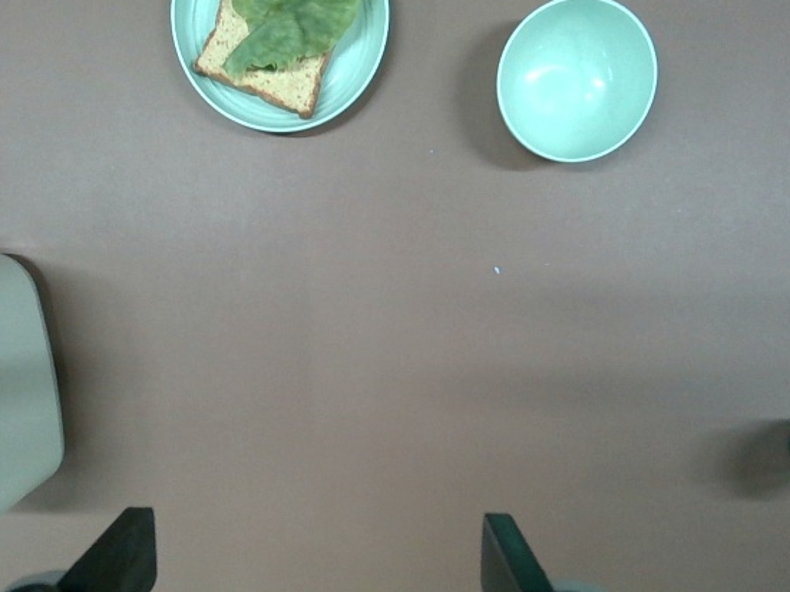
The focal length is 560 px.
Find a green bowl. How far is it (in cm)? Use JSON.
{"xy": [577, 72], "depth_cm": 50.5}
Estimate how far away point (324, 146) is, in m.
0.539
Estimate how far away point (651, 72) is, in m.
0.467
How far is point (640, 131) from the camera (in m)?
0.524
